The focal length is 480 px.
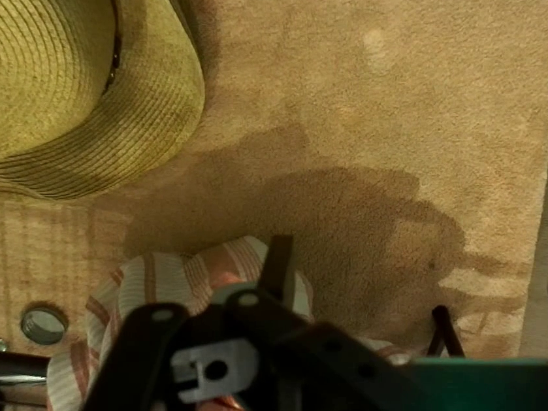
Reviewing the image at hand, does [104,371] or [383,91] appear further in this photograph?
[383,91]

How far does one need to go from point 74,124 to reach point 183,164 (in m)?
0.119

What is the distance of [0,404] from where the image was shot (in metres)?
0.568

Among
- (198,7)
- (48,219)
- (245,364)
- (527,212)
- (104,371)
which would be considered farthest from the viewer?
(48,219)

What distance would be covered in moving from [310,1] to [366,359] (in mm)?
349

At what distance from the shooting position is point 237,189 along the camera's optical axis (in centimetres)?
45.3

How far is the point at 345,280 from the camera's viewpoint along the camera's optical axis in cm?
48.5

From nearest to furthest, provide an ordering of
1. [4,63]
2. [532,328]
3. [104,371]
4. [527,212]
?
[104,371] → [4,63] → [527,212] → [532,328]

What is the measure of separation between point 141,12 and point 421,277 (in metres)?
0.349

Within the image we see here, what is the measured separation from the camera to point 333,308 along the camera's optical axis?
50.0 centimetres

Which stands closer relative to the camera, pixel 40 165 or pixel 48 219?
pixel 40 165

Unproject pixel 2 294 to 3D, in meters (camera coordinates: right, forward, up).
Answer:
(-0.274, 0.526, -0.091)

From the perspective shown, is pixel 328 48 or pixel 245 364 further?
pixel 328 48

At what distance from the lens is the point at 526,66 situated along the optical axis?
0.382m

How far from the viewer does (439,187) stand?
0.435 metres

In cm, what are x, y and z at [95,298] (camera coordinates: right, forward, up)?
(-14.0, 39.9, -7.3)

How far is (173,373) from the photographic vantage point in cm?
10.2

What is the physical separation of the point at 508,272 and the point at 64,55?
0.427m

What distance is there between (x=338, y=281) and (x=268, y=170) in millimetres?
139

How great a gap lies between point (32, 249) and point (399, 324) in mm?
377

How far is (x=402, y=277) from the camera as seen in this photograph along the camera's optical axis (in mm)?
478

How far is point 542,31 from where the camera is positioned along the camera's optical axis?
370 mm

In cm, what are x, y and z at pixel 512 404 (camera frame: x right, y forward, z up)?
(4.2, 8.0, -3.5)
